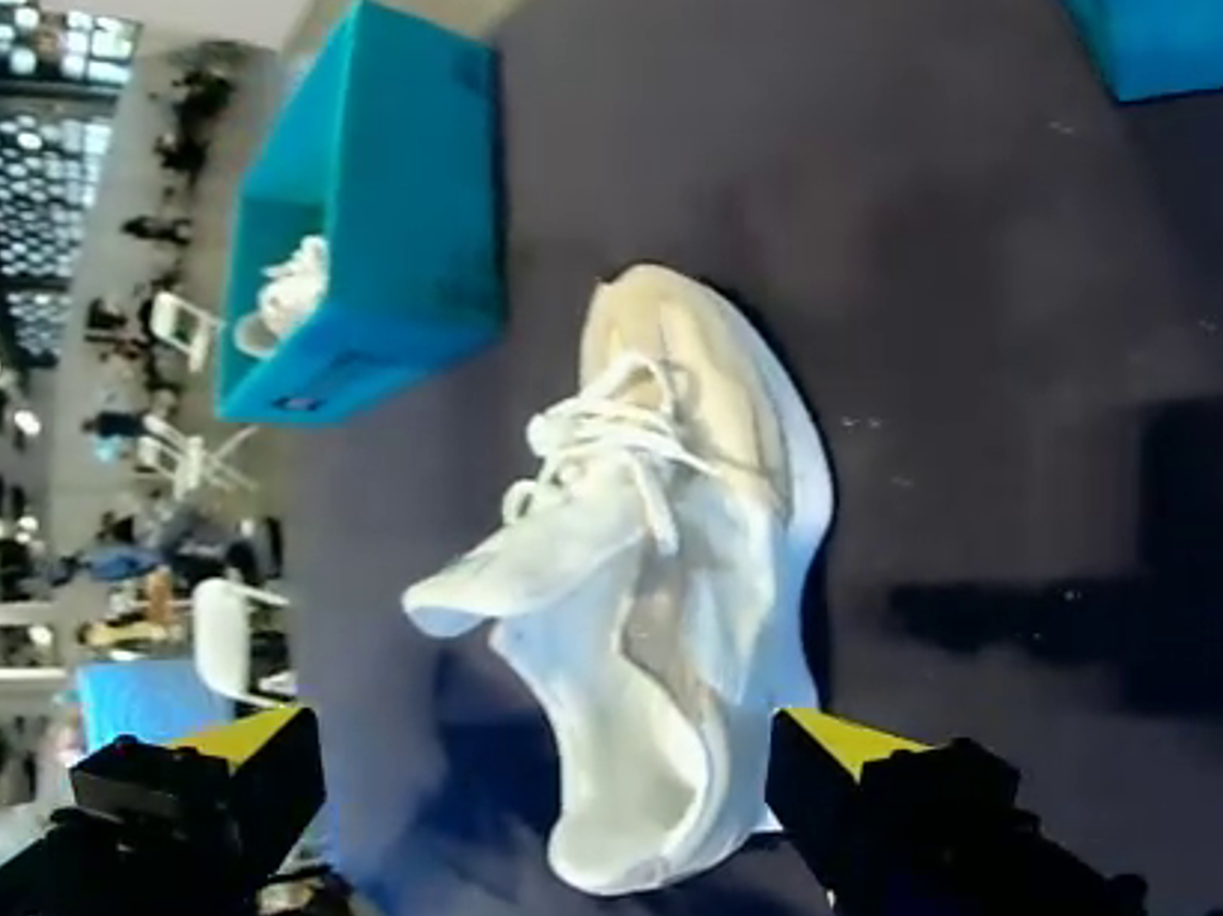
To drag a selection box from the center of the tongue to the center of the white shoe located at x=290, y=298 in top-origin pixel coordinates, would the y displacement be negative or positive? Answer: Negative
First claim: the white shoe is closer to the camera than the tongue. Second claim: the tongue is closer to the camera than the white shoe. Which should be accepted, the second claim or the first claim? Answer: The second claim
If paper is unrolled rightward across the image from beyond both, which of the tongue or the white shoe vanishes under it first? Answer: The white shoe
Which way, rightward or leftward in the camera's view, must the white shoe be slid to knock into the tongue? Answer: Rightward
Reading the image line by line, starting at the top like a page of text, which of the tongue or the white shoe comes earlier? Answer: The white shoe
